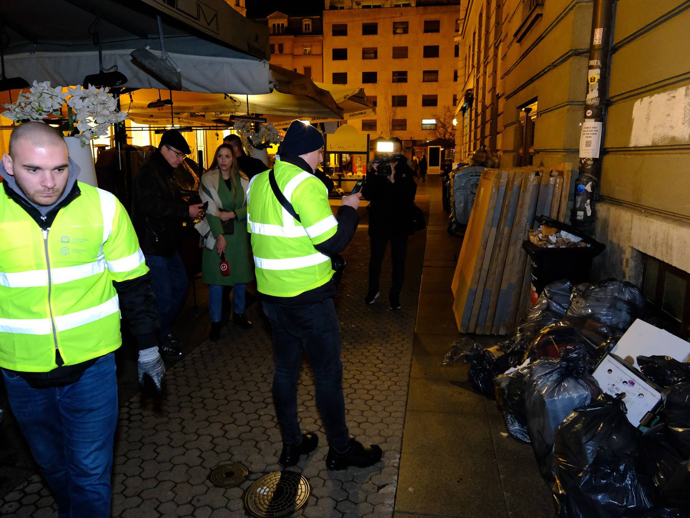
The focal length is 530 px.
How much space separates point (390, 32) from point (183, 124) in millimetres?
49345

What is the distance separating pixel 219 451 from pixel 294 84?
3.77 meters

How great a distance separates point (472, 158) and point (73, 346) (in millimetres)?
11866

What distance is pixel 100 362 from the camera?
7.52 ft

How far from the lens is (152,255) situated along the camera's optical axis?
15.3ft

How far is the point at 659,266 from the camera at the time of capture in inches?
156

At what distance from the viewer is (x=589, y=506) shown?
2312 mm

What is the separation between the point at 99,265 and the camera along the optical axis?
89.6 inches

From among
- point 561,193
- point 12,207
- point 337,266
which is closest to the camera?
point 12,207

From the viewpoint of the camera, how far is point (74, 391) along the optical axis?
2.22 m

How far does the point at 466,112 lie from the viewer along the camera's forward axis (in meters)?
23.4

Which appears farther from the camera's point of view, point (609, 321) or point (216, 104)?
point (216, 104)

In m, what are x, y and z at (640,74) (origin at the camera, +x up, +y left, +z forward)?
(1.49, -2.40, 4.27)

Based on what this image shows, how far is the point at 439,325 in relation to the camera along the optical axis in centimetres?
580

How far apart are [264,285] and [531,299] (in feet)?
9.28

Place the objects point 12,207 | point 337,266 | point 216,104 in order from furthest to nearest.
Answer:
point 216,104
point 337,266
point 12,207

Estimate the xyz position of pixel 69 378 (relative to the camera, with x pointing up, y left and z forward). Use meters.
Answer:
(-0.49, 1.14, 2.17)

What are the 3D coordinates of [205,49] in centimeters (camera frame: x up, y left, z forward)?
(201, 134, 504)

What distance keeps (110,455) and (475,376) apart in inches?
108

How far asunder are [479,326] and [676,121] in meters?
2.51

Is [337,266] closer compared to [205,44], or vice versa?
[337,266]

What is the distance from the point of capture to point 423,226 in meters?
6.35

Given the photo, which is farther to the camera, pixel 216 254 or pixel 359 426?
pixel 216 254
